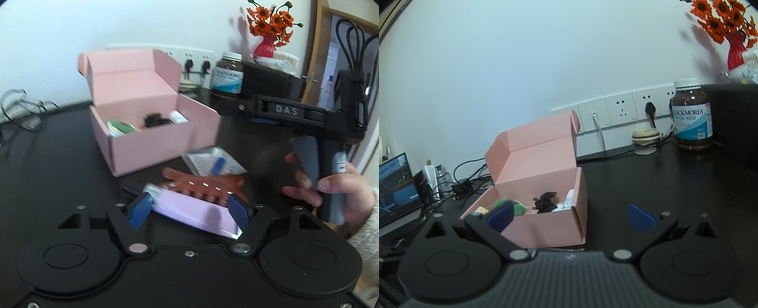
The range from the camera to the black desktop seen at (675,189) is 0.237 metres.
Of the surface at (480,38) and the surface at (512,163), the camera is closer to the surface at (512,163).
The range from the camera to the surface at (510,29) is 0.460 metres.
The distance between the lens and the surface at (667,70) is 0.437 metres.
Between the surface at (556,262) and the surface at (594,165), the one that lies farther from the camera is the surface at (594,165).
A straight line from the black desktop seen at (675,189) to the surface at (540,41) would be 0.554 metres long.
